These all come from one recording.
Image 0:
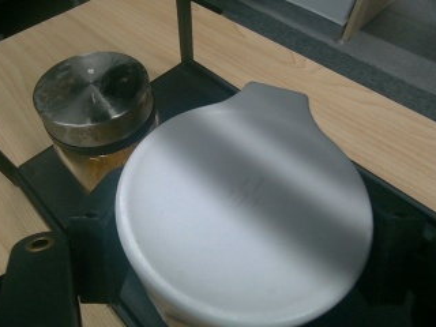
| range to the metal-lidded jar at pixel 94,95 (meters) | 0.154 |
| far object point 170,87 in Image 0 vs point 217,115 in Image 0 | point 170,87 in Image 0 |
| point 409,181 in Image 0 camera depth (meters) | 0.267 |
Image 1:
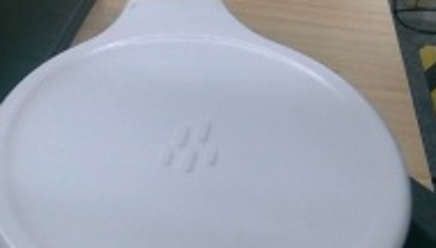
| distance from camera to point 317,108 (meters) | 0.080 |
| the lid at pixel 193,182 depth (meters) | 0.066 |
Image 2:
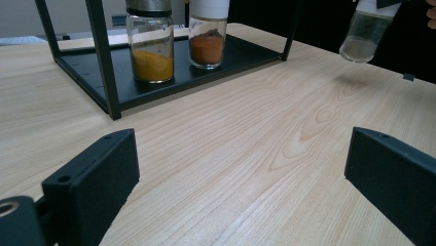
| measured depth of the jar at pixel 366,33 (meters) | 0.396 |
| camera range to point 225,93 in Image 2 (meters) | 0.355 |
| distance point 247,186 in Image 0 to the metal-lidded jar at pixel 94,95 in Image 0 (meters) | 0.114 |
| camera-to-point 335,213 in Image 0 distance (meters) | 0.076 |
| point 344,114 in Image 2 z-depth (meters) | 0.344 |
